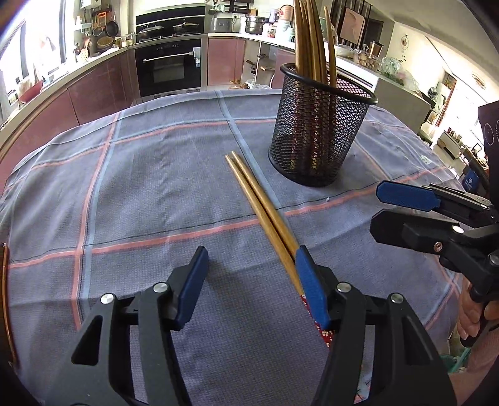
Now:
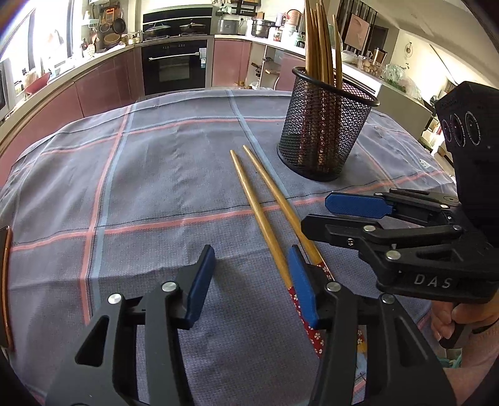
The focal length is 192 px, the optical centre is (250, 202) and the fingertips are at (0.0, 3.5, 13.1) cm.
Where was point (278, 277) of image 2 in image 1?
[268, 296]
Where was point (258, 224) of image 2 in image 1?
[246, 239]
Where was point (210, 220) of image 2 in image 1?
[195, 236]
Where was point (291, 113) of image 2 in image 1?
[281, 114]
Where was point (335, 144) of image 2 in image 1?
[329, 146]
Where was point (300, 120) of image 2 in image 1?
[290, 121]
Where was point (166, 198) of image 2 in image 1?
[150, 213]
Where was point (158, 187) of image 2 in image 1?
[143, 201]
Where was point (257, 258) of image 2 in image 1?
[245, 277]
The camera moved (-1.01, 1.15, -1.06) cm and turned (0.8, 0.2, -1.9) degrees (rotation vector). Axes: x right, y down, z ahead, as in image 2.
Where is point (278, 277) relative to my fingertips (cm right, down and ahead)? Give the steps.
In image 1: (268, 296)
Lens distortion: too large to triangulate
Depth ~ 12.0 cm
Right of the camera ~ 1.8 cm
Down from the camera ~ 5.0 cm
From the fingertips = (right, down, depth) - fingertips = (1.8, 5.0, 12.0) - (0.0, 3.5, 13.1) = (1.8, 1.5, -1.1) cm
Between the fingers? maybe
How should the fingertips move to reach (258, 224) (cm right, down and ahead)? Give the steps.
In image 1: (246, 239)
Lens distortion: small
With the camera's turn undone = (246, 239) rotated by (-0.8, -0.2, 1.9) degrees = (244, 242)
Parallax in y = 242 - 224 = 18 px
Pixels from centre = 242 - 202 = 40 px
Depth = (focal length * move down - pixels from centre * move ahead) / parallax = (192 * 1.15 - 40 * (-1.06)) / 18 = (220.8 - (-42.4)) / 18 = 263.2 / 18 = 14.6 cm
Right of the camera = (x - centre x) * depth / focal length = (258 - 250) * 14.6 / 192 = 0.6 cm
Down from the camera = (y - centre y) * depth / focal length = (224 - 202) * 14.6 / 192 = 1.7 cm
From the fingertips = (right, down, depth) - fingertips = (0.6, 1.7, 14.6) - (0.0, 3.5, 13.1) = (0.6, -1.8, 1.5) cm
Between the fingers? no
